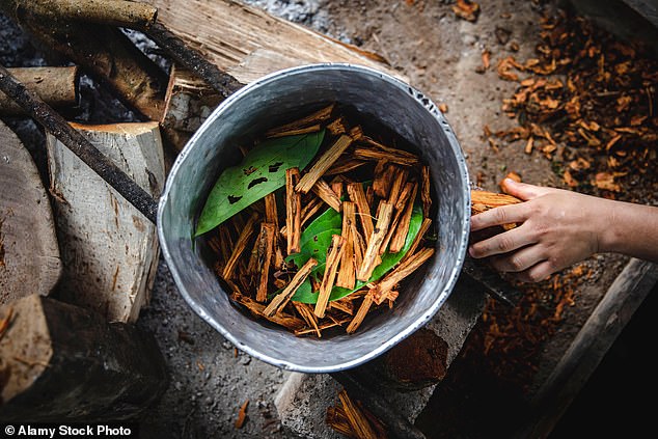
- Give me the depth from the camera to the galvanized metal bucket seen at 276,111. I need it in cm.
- Roughly 80.3 centimeters from the viewpoint.
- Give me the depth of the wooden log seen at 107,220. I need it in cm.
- Roughly 92.3 centimeters from the viewpoint.
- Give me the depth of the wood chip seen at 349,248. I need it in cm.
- Roughly 80.6 centimeters from the viewpoint.
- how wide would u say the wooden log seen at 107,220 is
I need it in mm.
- Best guess: 116 millimeters.
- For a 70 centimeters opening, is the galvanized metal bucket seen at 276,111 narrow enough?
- yes
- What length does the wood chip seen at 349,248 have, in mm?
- My estimate is 90 millimeters.
